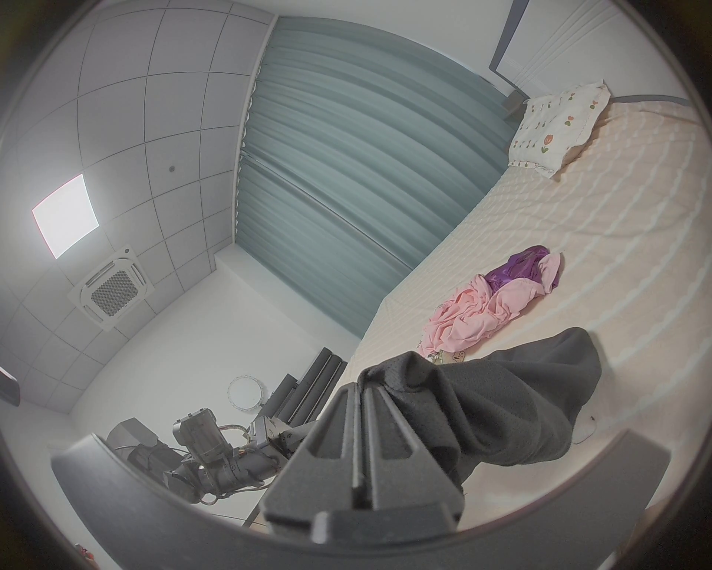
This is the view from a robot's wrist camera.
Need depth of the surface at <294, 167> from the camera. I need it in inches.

71.0 in.

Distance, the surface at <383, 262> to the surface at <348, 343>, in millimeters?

1556 mm.

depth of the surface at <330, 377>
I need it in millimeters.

2599 mm.

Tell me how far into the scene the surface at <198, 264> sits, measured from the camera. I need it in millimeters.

2520 mm.

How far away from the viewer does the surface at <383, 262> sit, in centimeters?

207.0 cm.

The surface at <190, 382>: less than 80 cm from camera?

No.

